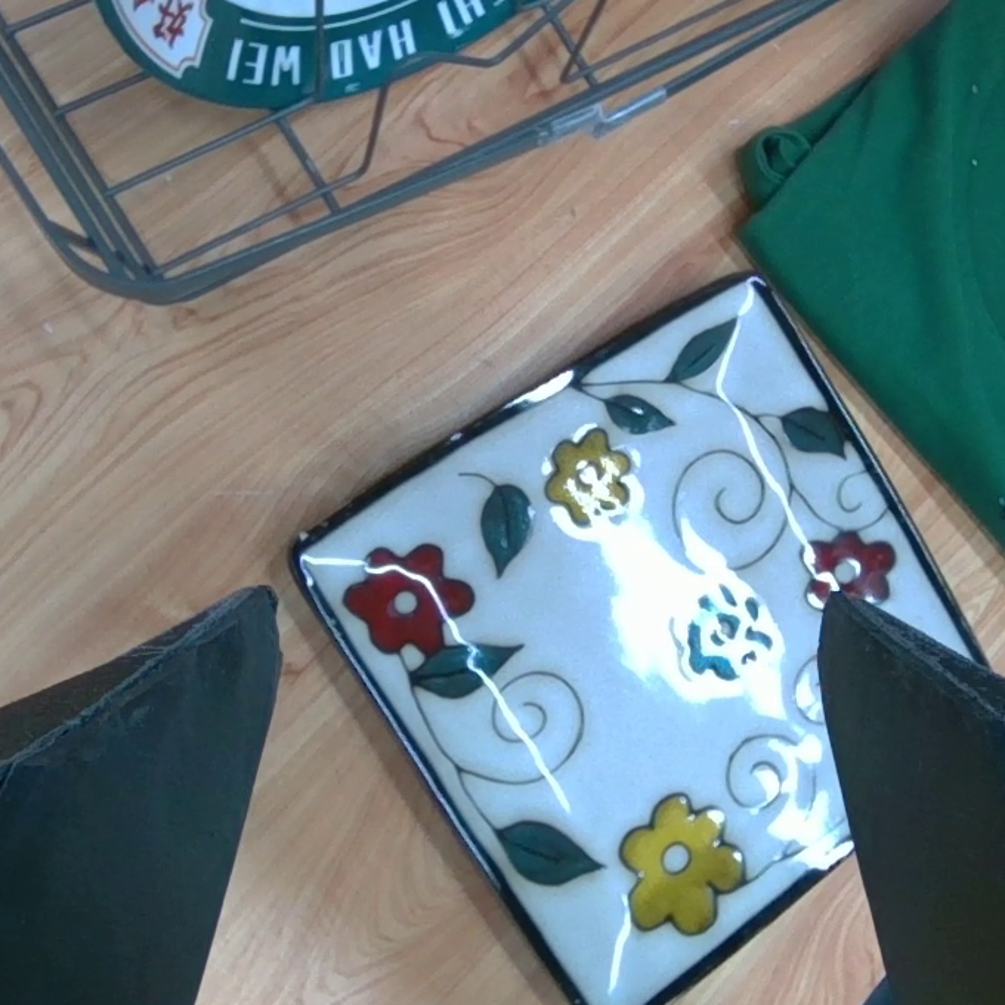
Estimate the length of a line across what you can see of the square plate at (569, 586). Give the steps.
Physical span ~ 21.3 cm
Opposite edges: (513, 403), (817, 877)
Apparent span = sqrt((817 - 513)**2 + (877 - 403)**2) = 563 px
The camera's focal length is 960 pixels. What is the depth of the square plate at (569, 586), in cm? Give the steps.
Distance = focal length * physical span / apparent span = 960 * 21.3 / 563 = 36.3 cm
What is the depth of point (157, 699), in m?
0.103
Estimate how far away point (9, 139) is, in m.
0.319
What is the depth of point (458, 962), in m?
0.341
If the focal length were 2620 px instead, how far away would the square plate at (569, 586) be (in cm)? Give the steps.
Distance = focal length * physical span / apparent span = 2620 * 21.3 / 563 = 99.1 cm
